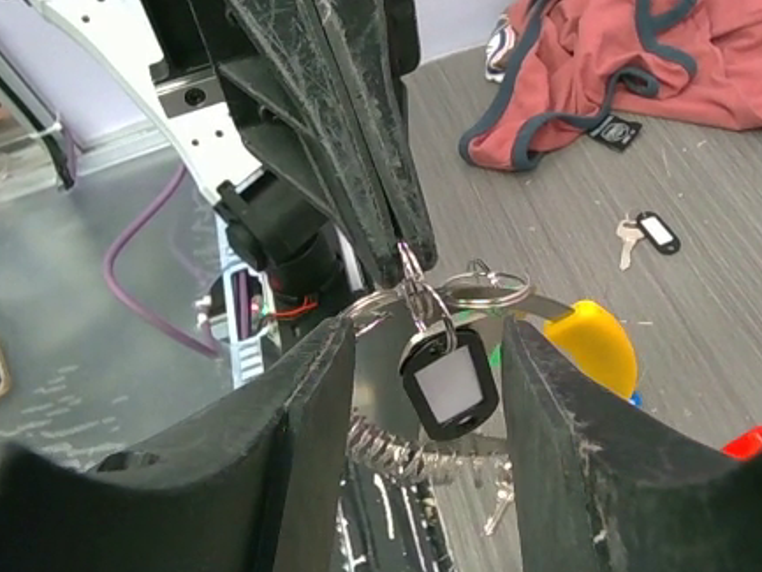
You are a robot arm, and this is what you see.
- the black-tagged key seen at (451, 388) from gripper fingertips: 2 centimetres
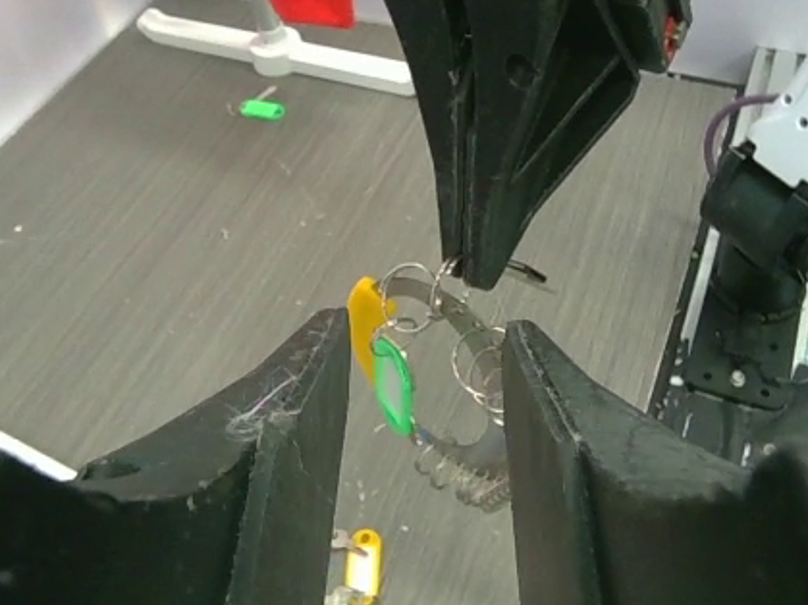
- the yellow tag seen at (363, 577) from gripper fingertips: 39 centimetres
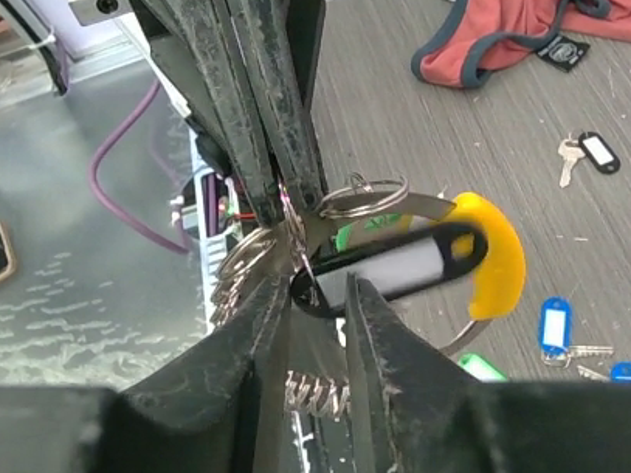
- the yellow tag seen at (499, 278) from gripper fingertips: 5 centimetres
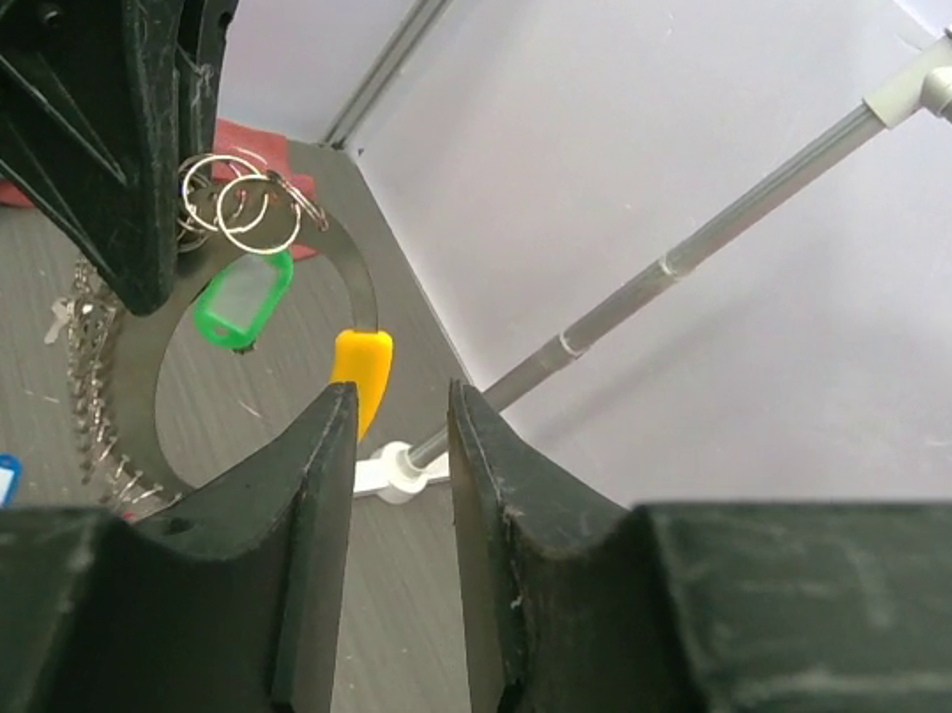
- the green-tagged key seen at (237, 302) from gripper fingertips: 7 centimetres
